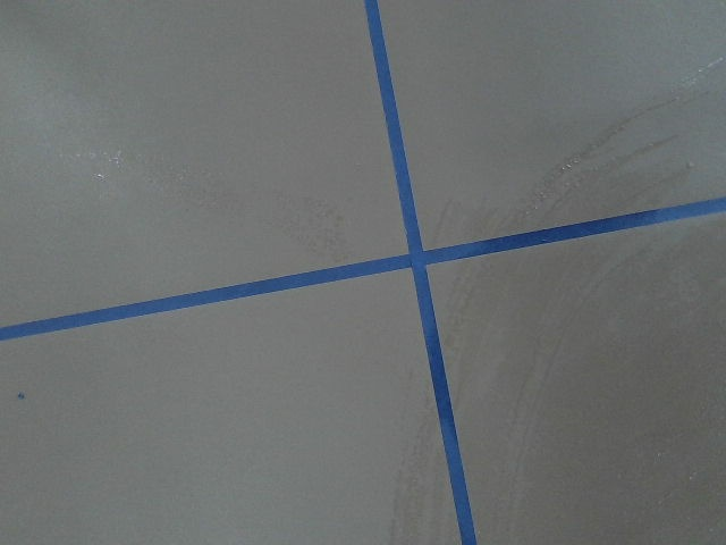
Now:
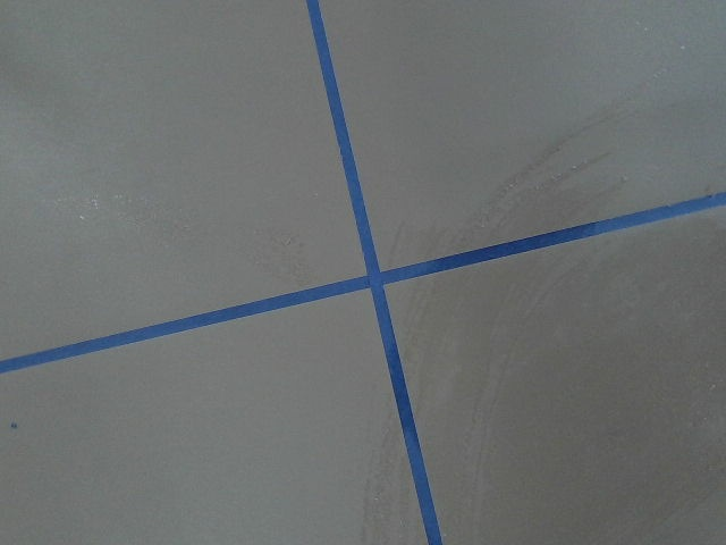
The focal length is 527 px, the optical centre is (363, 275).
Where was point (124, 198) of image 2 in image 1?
[148, 157]
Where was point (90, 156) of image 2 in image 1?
[112, 109]
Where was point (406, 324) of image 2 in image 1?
[449, 308]
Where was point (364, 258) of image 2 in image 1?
[406, 235]
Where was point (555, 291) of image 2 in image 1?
[610, 280]
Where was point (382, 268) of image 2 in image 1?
[426, 247]
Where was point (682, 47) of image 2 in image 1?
out of view
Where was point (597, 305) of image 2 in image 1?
[653, 298]
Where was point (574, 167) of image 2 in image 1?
[637, 149]
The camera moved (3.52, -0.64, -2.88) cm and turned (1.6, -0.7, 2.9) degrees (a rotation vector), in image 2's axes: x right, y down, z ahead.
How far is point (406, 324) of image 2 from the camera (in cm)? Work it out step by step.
In image 1: (449, 308)
Lens distortion: small
With the camera's turn undone = (449, 308) rotated by (-1.6, 0.7, -2.9) degrees = (458, 318)
Disparity in x = 458 - 406 = 52 px
Pixels from centre = 458 - 363 = 95 px
Depth = (focal length * move right - pixels from centre * move ahead) / disparity = (527 * 3.52 - 95 * (-2.88)) / 52 = (1855.04 - (-273.6)) / 52 = 2128.64 / 52 = 40.9 cm
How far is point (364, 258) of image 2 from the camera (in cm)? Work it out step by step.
In image 1: (406, 235)
Lens distortion: small
With the camera's turn undone = (406, 235) rotated by (-1.6, 0.7, -2.9) degrees = (411, 247)
Disparity in x = 411 - 364 = 47 px
Pixels from centre = 411 - 363 = 48 px
Depth = (focal length * move right - pixels from centre * move ahead) / disparity = (527 * 3.52 - 48 * (-2.88)) / 47 = (1855.04 - (-138.24)) / 47 = 1993.28 / 47 = 42.4 cm
